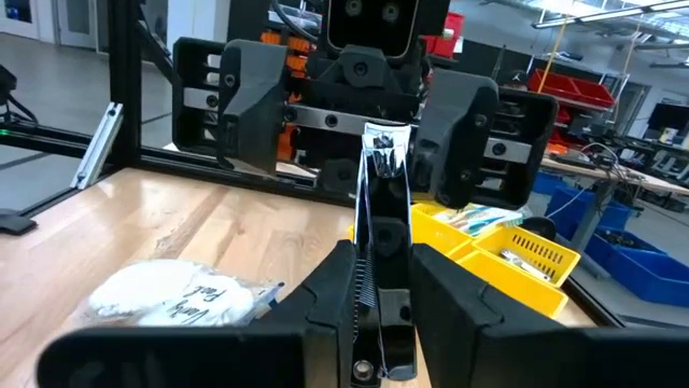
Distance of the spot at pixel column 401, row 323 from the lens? about 9.4 cm
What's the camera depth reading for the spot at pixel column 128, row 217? about 45.8 cm
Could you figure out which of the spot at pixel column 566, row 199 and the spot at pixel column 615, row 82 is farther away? the spot at pixel column 615, row 82
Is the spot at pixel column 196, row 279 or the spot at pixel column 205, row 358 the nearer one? the spot at pixel column 205, row 358
